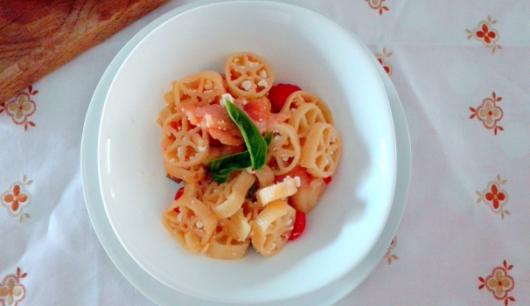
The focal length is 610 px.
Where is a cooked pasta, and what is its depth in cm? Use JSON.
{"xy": [235, 154], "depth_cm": 42.0}
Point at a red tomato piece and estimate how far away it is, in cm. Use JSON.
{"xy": [280, 95], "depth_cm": 45.2}
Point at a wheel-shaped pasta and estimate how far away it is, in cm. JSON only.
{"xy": [196, 89], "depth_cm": 44.0}
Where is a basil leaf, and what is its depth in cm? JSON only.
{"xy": [249, 135], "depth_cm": 41.4}
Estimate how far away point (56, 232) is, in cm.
43.5
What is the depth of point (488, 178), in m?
0.468
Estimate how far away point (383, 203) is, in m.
0.401
